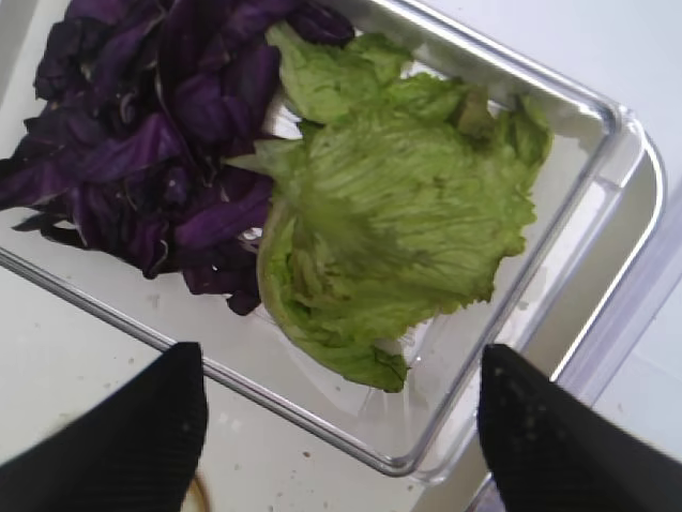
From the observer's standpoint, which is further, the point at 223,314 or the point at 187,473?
the point at 223,314

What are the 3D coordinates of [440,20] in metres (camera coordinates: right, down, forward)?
(0.032, -0.076, 0.168)

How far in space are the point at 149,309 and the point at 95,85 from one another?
0.09 metres

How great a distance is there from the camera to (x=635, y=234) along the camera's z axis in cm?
18.4

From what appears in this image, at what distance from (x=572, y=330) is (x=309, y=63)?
0.14m

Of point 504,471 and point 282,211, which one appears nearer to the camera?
point 504,471

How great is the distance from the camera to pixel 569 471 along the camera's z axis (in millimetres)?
77

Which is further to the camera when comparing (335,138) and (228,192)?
(228,192)

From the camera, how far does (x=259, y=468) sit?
9.42 inches

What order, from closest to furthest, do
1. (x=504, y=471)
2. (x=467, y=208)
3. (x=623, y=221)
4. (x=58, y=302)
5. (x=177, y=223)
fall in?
1. (x=504, y=471)
2. (x=467, y=208)
3. (x=623, y=221)
4. (x=177, y=223)
5. (x=58, y=302)

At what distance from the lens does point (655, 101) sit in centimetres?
19.3

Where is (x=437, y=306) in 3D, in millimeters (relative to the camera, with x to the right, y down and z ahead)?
(34, 18, 185)

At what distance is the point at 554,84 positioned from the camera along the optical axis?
6.10 inches

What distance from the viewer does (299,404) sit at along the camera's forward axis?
0.759 ft

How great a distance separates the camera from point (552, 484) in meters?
0.08

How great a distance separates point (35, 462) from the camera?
0.07 metres

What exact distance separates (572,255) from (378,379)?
89mm

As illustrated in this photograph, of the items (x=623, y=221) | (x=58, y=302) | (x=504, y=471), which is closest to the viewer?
(x=504, y=471)

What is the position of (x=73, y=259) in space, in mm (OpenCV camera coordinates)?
(-116, 2, 230)

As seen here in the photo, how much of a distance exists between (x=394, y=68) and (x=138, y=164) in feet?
0.33

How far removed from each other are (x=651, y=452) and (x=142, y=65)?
0.18 metres

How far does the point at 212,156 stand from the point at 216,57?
0.04 metres

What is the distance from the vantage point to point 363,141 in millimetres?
176
